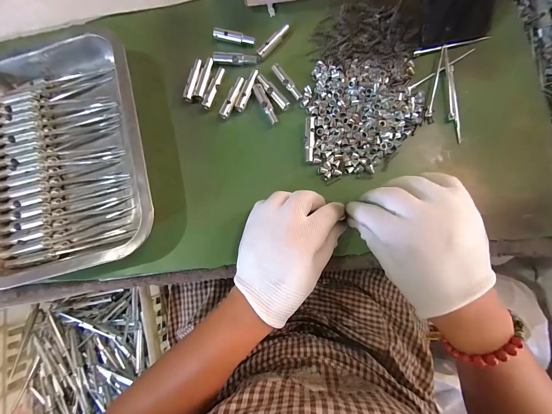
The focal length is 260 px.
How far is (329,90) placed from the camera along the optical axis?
29.9cm

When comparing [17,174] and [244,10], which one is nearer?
[17,174]

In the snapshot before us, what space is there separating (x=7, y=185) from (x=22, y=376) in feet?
1.915

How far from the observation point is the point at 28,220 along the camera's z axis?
0.896 feet

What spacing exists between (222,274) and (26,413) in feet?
2.270

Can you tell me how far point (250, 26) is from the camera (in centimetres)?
32.4

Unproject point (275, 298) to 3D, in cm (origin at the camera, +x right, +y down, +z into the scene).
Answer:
(0.0, 8.0, 22.9)

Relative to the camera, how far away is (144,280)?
286 millimetres

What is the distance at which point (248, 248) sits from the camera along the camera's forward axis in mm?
247

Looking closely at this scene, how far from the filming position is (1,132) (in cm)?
29.2

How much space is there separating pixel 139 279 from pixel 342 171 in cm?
25.1

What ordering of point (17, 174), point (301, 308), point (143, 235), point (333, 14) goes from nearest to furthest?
1. point (143, 235)
2. point (17, 174)
3. point (333, 14)
4. point (301, 308)

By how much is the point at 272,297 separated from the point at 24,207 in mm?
276

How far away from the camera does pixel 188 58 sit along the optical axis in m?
0.319

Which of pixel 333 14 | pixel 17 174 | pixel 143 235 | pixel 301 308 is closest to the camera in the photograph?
pixel 143 235

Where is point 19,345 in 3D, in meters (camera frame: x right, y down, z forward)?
(-0.587, 0.317, 0.598)

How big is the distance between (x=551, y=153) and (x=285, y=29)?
0.324 meters

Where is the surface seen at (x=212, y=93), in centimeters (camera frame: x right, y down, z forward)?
(-7.4, -13.1, 30.2)

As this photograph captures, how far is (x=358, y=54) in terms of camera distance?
0.987ft

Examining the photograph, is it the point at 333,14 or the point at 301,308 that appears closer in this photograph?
the point at 333,14

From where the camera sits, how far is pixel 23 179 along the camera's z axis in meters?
0.283

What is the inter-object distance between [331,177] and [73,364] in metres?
0.728

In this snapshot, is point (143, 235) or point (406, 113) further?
point (406, 113)
